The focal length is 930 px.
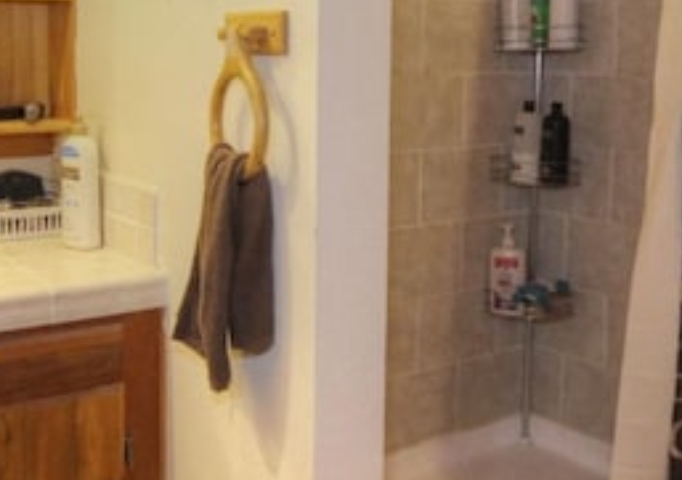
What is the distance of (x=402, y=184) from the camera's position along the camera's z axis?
8.69ft

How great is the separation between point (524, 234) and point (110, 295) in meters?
1.54

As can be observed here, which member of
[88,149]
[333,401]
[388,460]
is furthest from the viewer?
[388,460]

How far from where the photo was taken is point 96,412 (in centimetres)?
178

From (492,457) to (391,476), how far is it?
1.16 ft

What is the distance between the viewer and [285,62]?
141 centimetres

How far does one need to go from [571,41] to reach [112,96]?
1353 mm

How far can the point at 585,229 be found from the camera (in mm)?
2790

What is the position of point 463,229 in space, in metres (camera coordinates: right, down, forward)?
(0.37, -0.04, 2.80)

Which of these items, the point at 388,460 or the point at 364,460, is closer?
the point at 364,460

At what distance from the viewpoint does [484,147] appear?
2782 millimetres

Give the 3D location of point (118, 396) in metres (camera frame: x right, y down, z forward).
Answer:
(-0.41, 0.28, 1.80)

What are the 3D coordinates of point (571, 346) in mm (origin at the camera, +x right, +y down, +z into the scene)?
(710, 317, 2883)

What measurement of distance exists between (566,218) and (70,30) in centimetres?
155

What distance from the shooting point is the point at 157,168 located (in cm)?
181

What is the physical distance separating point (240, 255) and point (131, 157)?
56 cm

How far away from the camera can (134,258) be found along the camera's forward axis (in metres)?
1.89

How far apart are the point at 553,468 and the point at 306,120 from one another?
6.13 feet

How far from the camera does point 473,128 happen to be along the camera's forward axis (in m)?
2.75

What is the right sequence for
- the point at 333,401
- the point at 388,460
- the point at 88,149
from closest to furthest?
1. the point at 333,401
2. the point at 88,149
3. the point at 388,460

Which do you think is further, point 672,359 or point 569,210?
point 569,210

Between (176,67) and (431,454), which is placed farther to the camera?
(431,454)

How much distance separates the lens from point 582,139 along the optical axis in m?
2.75
